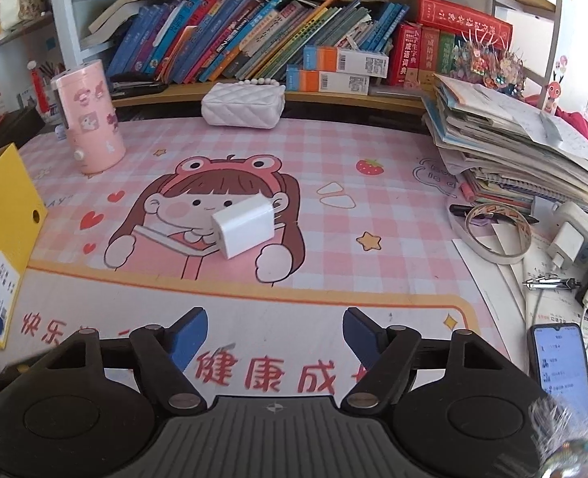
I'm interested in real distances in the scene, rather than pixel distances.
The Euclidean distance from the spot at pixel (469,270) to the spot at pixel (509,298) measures 0.05 meters.
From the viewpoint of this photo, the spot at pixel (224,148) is 0.41 meters away.
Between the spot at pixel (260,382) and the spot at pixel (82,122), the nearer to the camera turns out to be the spot at pixel (260,382).
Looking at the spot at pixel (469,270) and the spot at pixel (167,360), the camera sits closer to the spot at pixel (167,360).
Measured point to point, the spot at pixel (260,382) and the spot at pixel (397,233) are 0.20 meters apart.
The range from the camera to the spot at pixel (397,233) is 0.30 meters.
